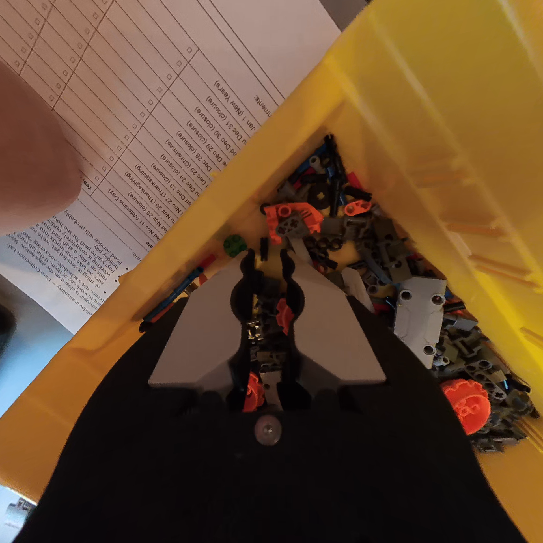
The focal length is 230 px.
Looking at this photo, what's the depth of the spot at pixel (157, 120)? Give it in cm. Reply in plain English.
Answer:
Close to 13.7 centimetres.
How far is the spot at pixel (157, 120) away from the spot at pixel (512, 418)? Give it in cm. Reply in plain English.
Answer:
Straight line: 32.4 centimetres.
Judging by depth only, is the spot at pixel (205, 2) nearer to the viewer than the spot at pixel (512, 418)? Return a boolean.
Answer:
true
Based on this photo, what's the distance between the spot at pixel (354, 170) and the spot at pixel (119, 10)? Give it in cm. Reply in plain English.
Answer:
Close to 15.2 centimetres.
